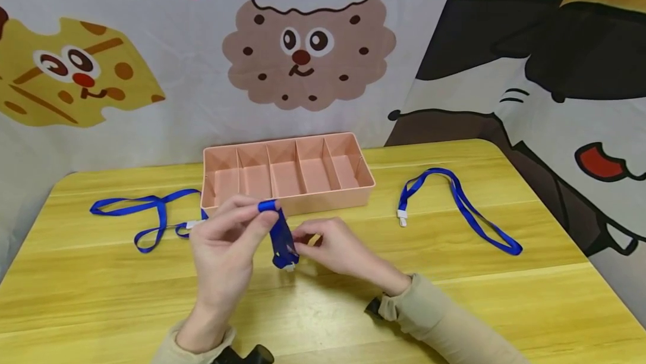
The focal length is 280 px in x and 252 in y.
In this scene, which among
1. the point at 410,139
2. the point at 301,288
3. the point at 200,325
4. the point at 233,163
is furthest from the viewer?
the point at 410,139

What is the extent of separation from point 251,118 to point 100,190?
0.354m

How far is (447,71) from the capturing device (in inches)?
19.67

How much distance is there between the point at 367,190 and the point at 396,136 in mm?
184

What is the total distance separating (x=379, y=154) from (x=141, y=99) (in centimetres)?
50.3

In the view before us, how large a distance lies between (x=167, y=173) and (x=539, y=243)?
76.4 centimetres

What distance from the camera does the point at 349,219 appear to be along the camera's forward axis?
54.6cm

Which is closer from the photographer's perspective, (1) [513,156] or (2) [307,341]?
(2) [307,341]

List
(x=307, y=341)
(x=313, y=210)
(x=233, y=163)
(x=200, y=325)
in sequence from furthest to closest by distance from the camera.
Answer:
(x=233, y=163) → (x=313, y=210) → (x=307, y=341) → (x=200, y=325)

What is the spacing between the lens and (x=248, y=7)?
36.0 cm

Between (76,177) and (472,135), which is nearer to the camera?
(76,177)

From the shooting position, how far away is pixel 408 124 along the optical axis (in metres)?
0.622

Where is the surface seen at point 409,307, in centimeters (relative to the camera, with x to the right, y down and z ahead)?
(10.9, 17.4, 36.1)

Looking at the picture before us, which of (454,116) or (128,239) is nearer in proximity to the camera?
(128,239)

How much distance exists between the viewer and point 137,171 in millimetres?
583

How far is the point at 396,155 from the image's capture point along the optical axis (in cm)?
68.0

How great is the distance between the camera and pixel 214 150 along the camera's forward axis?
0.548 meters

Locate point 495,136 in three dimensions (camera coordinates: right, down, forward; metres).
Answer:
(0.424, -0.125, 0.712)

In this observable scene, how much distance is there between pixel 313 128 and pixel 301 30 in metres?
0.214

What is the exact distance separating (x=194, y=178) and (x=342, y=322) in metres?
0.431

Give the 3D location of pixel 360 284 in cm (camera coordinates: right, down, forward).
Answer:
(6.2, 18.8, 47.0)

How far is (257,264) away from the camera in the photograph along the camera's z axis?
46.9 centimetres

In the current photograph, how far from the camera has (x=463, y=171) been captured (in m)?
0.655
